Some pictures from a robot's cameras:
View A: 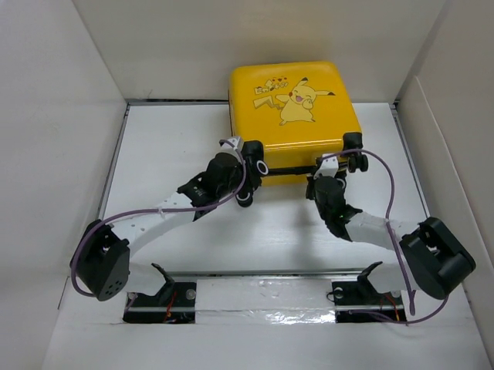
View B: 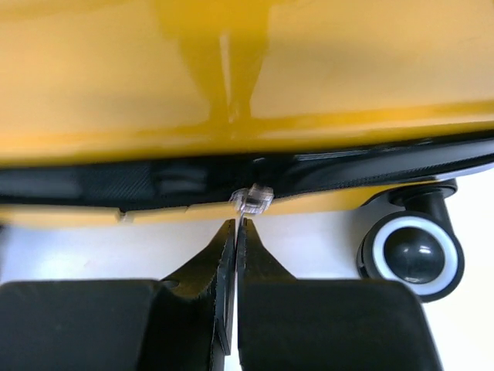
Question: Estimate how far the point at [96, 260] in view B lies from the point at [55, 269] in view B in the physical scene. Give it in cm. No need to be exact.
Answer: 3 cm.

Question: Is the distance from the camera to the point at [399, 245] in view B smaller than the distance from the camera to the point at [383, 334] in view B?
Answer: No.

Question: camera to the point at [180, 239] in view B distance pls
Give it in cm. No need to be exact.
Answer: 23 cm.

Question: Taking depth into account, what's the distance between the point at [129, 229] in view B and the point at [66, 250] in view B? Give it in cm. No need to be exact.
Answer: 5 cm.

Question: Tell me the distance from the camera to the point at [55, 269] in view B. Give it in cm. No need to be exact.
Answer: 23 cm.

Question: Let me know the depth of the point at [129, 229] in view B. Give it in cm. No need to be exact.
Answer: 24 cm.

